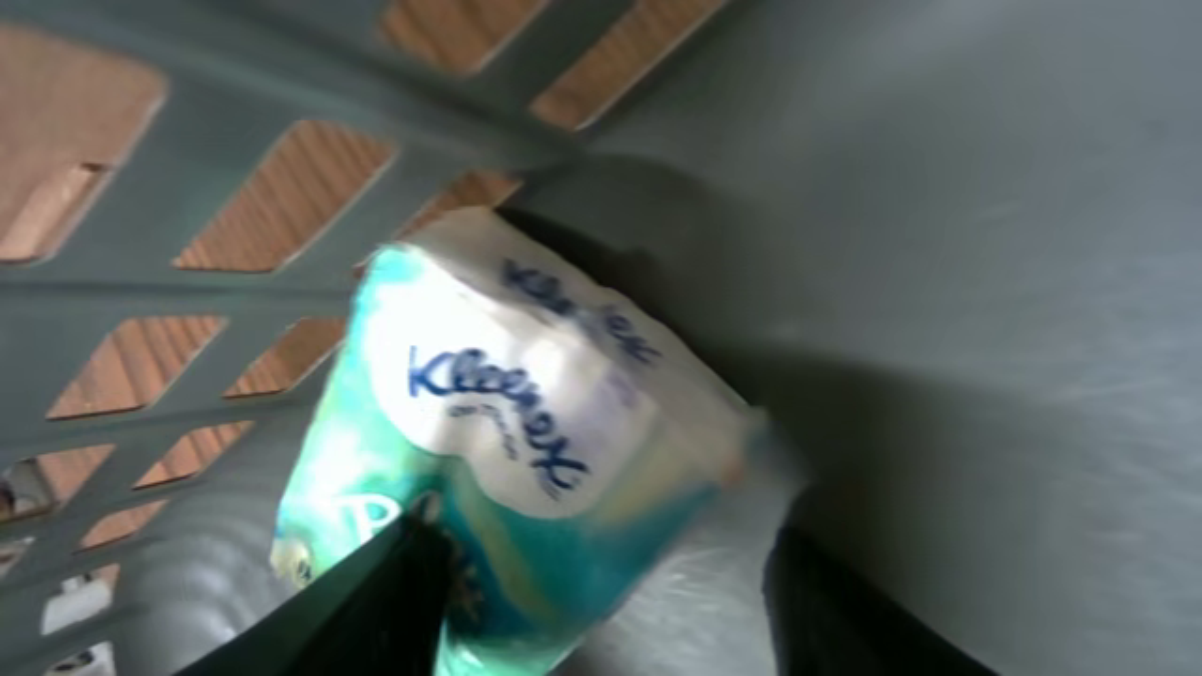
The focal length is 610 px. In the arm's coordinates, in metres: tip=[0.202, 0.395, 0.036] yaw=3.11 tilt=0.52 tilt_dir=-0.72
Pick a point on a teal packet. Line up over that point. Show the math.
Teal packet: pixel (528, 419)
Where the gripper would land: (596, 555)
Offset right in the image ≈ -0.002 m
Offset up in the image ≈ 0.027 m
Image right, in the arm's axes = (cos(yaw), sin(yaw)) = (cos(3.11), sin(3.11)) = (-1.000, 0.032)
Image up, in the arm's axes = (-sin(yaw), cos(yaw)) = (-0.032, -1.000)
Move = offset right * image right + offset up * image up = -0.002 * (-1.000, 0.032) + 0.027 * (-0.032, -1.000) = (0.001, -0.027) m
New position = tip + move = (0.202, 0.395) + (0.001, -0.027) = (0.203, 0.368) m
Length of the move = sqrt(0.001^2 + (-0.027)^2) = 0.027 m
Already lined up (within 0.02 m)? 0.027 >= 0.02, so no
